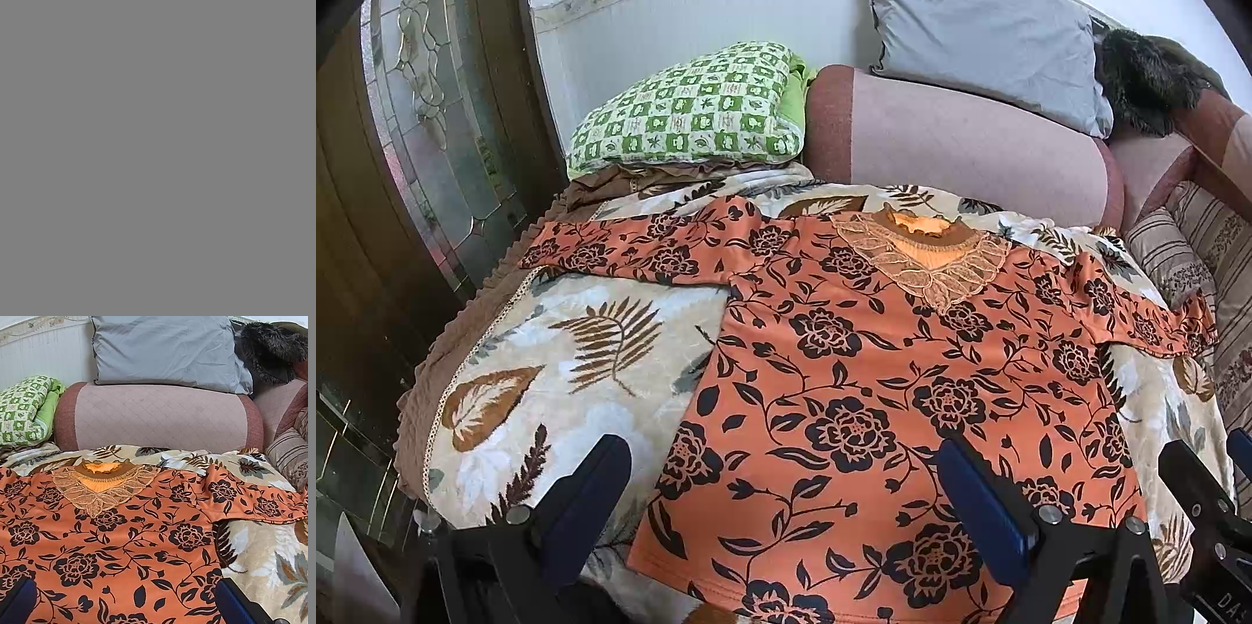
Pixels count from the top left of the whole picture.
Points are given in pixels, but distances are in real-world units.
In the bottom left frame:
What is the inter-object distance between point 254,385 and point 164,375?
18.06 inches

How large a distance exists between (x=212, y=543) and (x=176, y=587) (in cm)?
12.2

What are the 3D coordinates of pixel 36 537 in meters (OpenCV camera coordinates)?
(-0.225, 0.123, 0.354)

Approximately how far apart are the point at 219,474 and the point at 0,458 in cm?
69.5

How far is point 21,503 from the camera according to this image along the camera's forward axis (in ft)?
1.434

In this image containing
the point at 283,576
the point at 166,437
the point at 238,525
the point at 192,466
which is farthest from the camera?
the point at 166,437

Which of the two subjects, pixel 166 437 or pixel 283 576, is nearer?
pixel 283 576

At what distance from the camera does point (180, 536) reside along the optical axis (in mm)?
389

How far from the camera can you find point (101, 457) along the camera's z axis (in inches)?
25.97

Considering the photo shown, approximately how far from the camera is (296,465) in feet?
1.985

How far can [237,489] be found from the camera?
500 millimetres

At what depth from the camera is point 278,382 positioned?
0.785 metres

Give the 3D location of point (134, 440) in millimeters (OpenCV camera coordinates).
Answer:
(-66, -103, 746)

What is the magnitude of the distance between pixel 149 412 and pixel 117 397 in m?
0.128

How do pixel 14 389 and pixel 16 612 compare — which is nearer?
pixel 16 612

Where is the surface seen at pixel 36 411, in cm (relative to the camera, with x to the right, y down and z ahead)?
(-41.0, -23.4, 67.6)

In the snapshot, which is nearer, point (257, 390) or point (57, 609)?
point (57, 609)

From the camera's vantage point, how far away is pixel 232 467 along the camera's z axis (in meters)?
0.641

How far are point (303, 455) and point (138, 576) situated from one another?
66.1 centimetres

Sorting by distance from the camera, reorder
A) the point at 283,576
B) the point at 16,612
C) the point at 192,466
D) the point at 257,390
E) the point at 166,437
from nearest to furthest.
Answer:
the point at 16,612
the point at 283,576
the point at 192,466
the point at 166,437
the point at 257,390

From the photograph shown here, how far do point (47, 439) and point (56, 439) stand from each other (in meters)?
0.038

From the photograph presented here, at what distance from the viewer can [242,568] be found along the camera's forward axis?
32.6 centimetres

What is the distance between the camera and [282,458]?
67.3 centimetres
